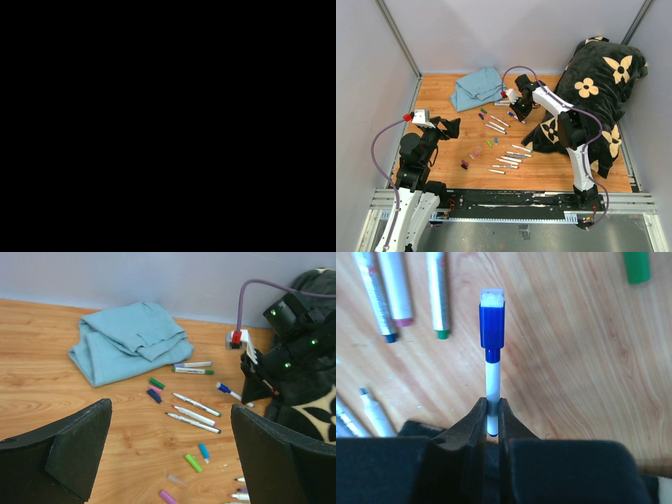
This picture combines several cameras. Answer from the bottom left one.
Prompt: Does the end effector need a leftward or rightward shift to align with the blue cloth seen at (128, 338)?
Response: Left!

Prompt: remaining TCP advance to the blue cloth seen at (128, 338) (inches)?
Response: 13.2 inches more.

